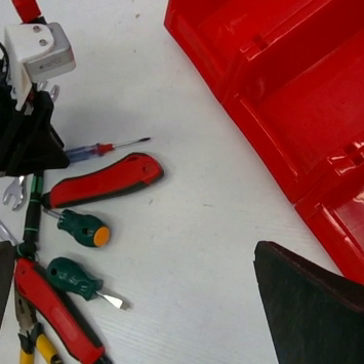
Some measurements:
How far does the red divided tray near (x=337, y=73) sit from the gripper fingertips?
31.9 centimetres
